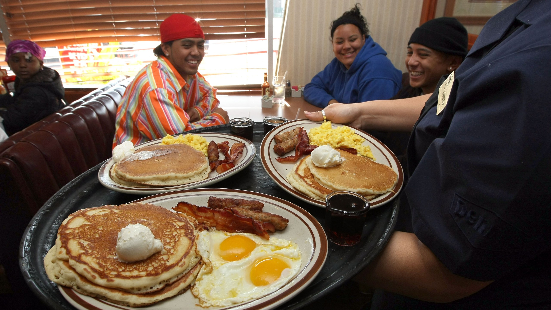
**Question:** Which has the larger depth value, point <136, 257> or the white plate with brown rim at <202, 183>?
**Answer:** the white plate with brown rim at <202, 183>

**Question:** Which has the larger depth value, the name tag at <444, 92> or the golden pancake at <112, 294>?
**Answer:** the name tag

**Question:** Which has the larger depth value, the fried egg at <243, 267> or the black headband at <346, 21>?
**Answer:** the black headband

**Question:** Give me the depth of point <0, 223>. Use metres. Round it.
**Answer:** about 0.70 m

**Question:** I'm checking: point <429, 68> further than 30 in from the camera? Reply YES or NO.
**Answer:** YES

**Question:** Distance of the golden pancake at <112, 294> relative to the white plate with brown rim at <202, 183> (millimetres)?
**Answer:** about 217 mm

